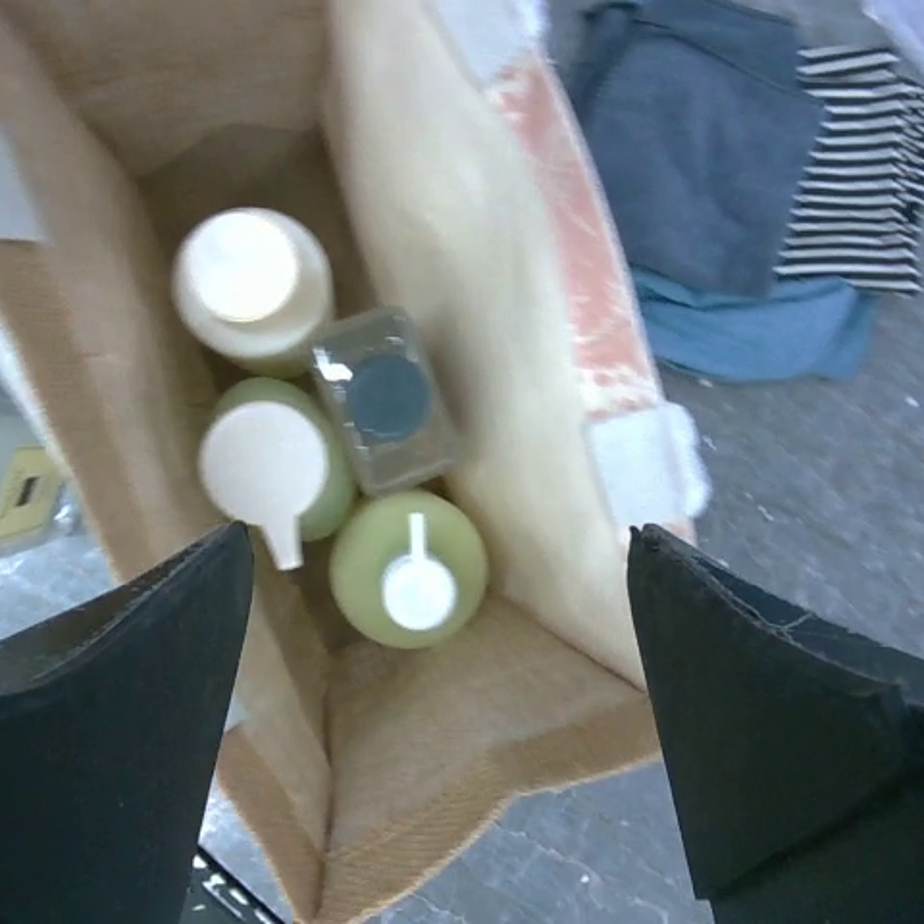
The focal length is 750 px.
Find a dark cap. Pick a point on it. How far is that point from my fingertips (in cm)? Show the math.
Where the fingertips would meet: pixel (437, 549), depth ≈ 14.9 cm
Dark cap: pixel (385, 401), depth ≈ 29.4 cm
Ahead = object depth - fingertip depth = 29.4 - 14.9 = 14.5 cm
Right of the fingertips ≈ -2.2 cm
Down from the fingertips ≈ -4.1 cm
Total distance = sqrt(ahead^2 + right^2 + down^2) = sqrt(14.5^2 + (-2.2)^2 + (-4.1)^2) = 15.2 cm
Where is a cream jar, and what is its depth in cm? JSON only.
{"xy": [243, 280], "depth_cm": 31.1}
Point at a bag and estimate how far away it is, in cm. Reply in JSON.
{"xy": [466, 307], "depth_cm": 34.2}
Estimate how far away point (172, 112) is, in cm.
37.0
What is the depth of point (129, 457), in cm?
23.8
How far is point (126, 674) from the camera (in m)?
0.090
